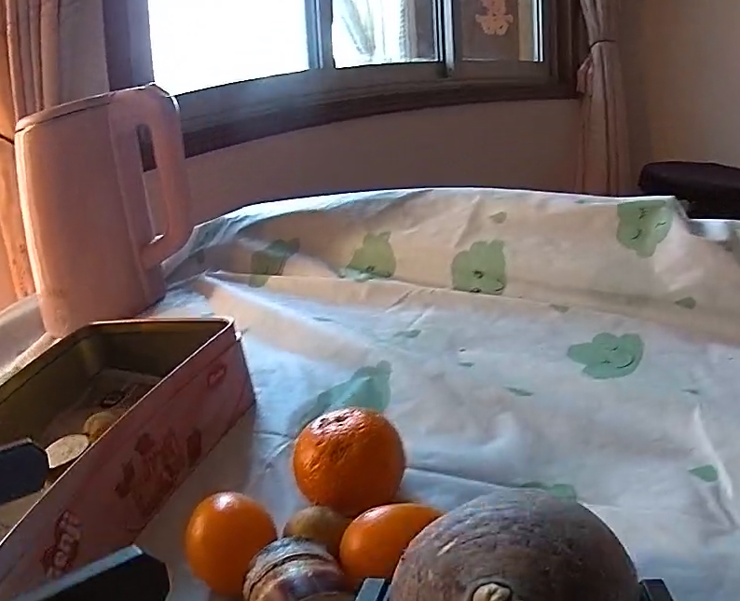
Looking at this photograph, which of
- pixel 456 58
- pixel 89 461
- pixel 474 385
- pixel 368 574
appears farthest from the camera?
pixel 456 58

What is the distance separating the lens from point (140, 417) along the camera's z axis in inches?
9.42

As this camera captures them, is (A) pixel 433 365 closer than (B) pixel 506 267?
Yes

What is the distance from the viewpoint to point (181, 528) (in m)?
0.228

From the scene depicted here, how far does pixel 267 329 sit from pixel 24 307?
35.4 centimetres

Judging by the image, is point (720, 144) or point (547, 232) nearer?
point (547, 232)

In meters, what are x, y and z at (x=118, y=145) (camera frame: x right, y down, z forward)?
(-0.234, -0.151, 0.479)

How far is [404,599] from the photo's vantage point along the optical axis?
0.090 metres

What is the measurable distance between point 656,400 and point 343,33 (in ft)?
5.267

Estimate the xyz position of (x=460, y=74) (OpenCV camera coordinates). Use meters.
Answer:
(0.268, -0.799, 1.877)

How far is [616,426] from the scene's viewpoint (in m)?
0.242

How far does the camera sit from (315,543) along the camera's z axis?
17.3 centimetres

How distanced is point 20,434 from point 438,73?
1.785m

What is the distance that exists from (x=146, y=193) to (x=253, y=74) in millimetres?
1059

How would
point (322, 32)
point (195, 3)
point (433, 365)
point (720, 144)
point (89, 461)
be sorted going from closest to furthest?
point (89, 461)
point (433, 365)
point (195, 3)
point (322, 32)
point (720, 144)

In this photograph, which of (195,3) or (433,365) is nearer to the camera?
(433,365)

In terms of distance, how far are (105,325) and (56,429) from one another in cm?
7.5

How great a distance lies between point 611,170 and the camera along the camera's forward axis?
2.196 meters

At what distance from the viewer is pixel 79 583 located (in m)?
0.103

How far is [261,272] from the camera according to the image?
0.498 meters

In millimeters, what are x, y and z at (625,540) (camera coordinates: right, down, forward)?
(90, 85, 176)

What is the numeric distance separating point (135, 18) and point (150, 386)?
1.109 m

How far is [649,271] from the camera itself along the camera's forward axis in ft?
1.163
